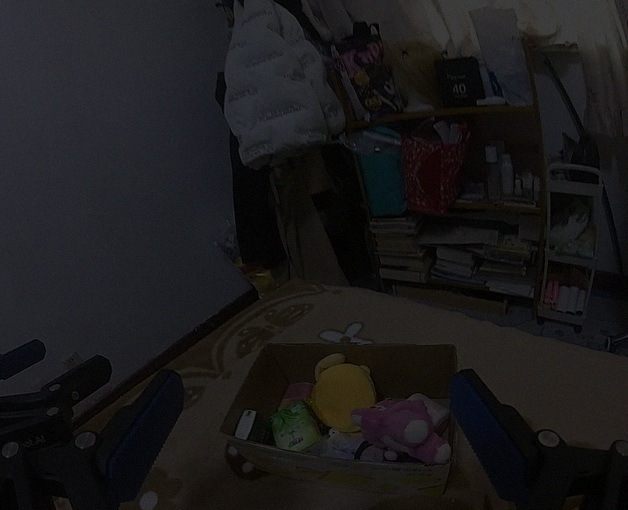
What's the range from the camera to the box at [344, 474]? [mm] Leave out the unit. 263
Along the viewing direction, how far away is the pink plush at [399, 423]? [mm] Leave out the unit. 225
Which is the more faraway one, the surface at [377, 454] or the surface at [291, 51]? surface at [291, 51]
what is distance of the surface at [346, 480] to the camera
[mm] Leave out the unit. 275
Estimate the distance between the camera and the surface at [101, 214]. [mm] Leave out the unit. 1081
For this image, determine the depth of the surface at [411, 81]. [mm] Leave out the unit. 946
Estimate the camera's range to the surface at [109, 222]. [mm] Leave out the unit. 1106
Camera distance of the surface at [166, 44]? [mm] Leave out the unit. 1130
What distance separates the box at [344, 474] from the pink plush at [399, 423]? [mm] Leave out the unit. 101
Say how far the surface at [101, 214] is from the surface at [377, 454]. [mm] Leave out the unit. 1294
